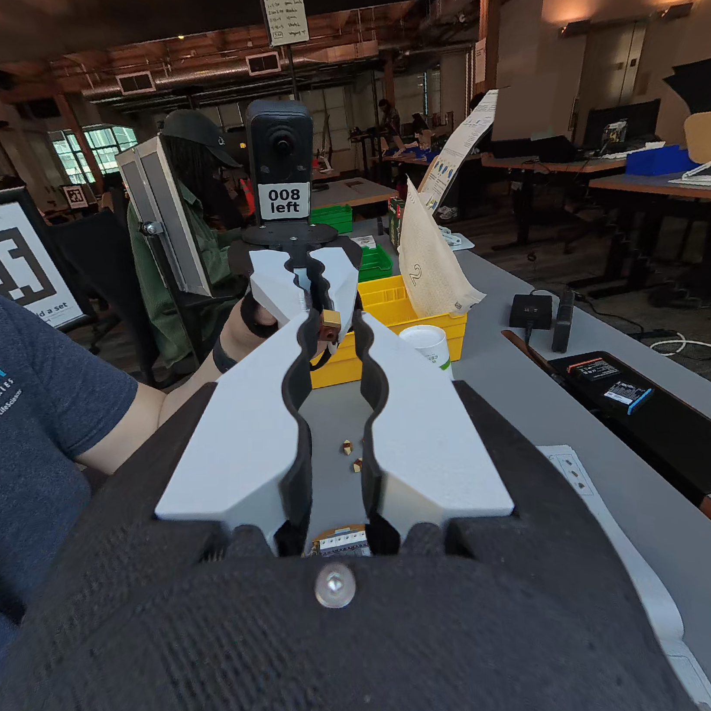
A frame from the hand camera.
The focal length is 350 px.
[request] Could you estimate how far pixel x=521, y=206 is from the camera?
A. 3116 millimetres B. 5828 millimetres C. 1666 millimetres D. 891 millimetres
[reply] A. 3116 millimetres
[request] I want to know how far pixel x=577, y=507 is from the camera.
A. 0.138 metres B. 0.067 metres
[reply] B. 0.067 metres
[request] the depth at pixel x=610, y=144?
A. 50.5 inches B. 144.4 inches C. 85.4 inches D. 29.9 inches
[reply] C. 85.4 inches
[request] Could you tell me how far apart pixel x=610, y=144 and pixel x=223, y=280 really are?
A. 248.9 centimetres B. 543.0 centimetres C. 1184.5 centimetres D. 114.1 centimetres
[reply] A. 248.9 centimetres
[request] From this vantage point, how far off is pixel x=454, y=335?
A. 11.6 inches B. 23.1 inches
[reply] B. 23.1 inches
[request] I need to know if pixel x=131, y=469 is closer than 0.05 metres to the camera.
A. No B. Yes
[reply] A. No
